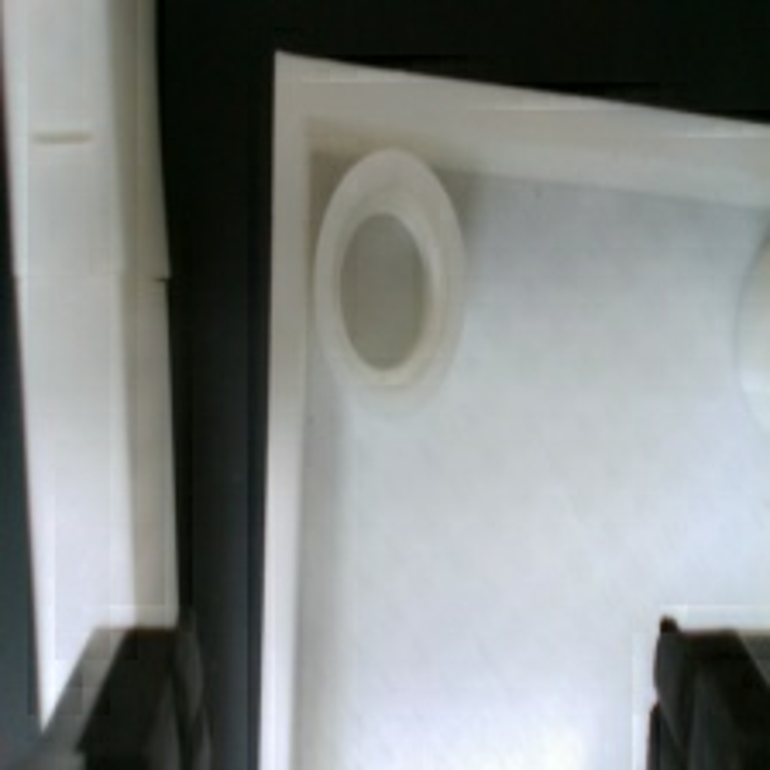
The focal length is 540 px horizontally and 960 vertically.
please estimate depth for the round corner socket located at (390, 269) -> 13.2 centimetres
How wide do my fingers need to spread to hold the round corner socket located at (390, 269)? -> 3.6 centimetres
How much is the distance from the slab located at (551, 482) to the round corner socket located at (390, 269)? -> 5.1 centimetres
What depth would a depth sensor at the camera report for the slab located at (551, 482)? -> 13.9 centimetres
